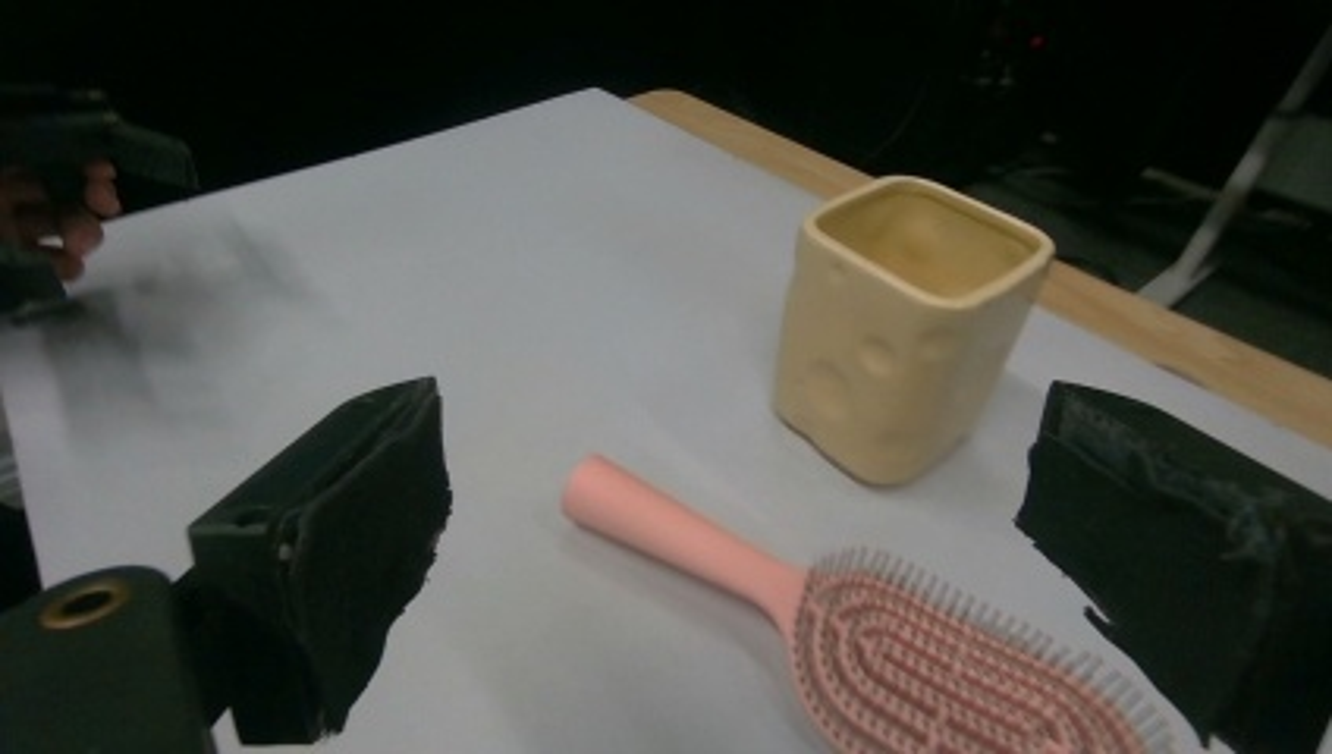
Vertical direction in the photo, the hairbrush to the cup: up.
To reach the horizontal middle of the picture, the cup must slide left.
